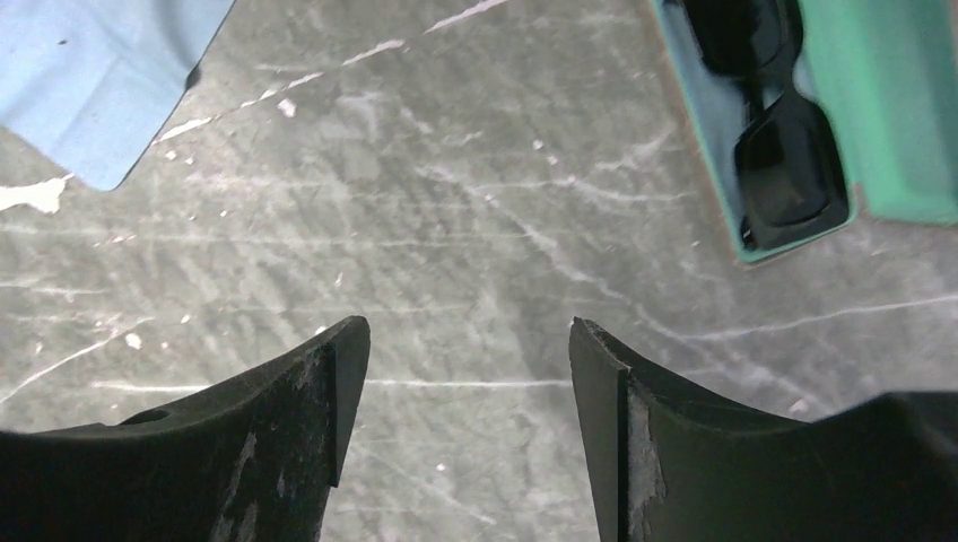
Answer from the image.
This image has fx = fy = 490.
To center on the light-blue cloth at (x=97, y=55), the arm must translate left.
The light-blue cloth at (x=97, y=55) is at a depth of 22.4 cm.
